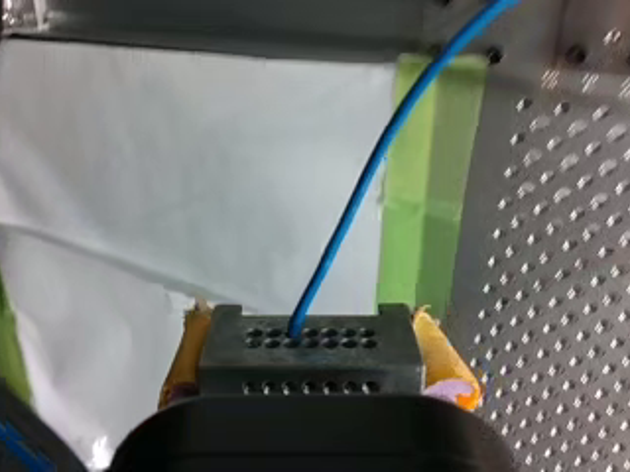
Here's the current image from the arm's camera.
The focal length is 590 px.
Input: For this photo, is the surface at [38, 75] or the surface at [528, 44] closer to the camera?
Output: surface at [528, 44]
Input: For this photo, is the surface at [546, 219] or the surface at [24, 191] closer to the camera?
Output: surface at [546, 219]
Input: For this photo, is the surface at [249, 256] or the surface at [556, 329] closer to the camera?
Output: surface at [556, 329]
